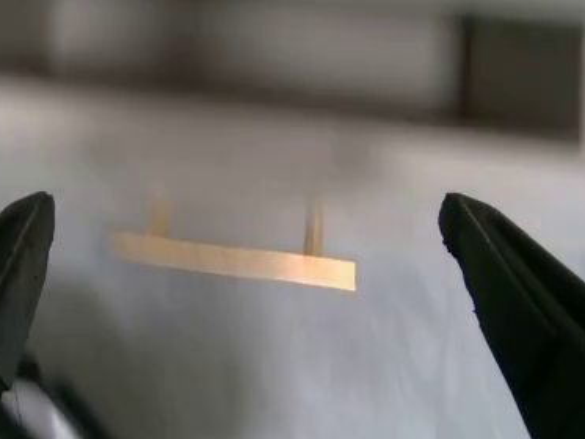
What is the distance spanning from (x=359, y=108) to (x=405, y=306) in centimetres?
41.4

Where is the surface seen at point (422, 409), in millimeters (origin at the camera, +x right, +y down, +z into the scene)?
(179, 268, 755)

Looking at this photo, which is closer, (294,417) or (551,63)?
(551,63)

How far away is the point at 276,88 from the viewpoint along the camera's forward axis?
0.401 m

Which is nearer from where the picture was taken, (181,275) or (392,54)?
(392,54)

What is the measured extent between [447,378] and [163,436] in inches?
16.23

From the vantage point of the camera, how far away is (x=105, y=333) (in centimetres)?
71.4

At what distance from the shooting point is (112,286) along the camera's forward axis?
71.2 centimetres

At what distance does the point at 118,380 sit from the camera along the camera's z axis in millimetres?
717

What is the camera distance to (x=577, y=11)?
0.251 m

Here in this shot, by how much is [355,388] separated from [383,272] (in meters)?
0.169

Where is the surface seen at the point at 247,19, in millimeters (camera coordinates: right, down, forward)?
(-37, -158, 404)

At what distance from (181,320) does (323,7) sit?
0.477m

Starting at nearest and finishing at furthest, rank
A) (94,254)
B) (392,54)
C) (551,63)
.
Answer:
1. (551,63)
2. (392,54)
3. (94,254)

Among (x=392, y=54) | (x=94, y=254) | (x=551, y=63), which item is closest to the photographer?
(x=551, y=63)

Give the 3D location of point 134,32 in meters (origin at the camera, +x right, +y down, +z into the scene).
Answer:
(-0.124, -0.147, 0.386)

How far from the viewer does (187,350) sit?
725 mm

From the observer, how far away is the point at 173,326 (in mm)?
722

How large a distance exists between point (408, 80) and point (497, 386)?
1.728 ft

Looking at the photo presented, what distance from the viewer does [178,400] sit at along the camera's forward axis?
72.5 centimetres

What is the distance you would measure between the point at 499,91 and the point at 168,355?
557mm

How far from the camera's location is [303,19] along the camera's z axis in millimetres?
412
